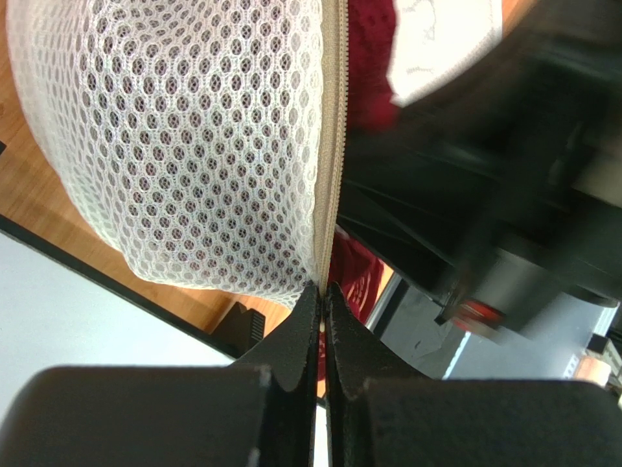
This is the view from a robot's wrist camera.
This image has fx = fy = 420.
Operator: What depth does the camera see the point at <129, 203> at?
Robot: 0.119 m.
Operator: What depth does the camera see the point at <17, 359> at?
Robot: 0.147 m.
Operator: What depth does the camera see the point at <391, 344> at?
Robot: 0.354 m.
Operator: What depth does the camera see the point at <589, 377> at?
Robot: 0.658 m.
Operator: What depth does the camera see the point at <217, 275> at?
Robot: 0.131 m.
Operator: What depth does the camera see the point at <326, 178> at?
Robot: 0.113 m.
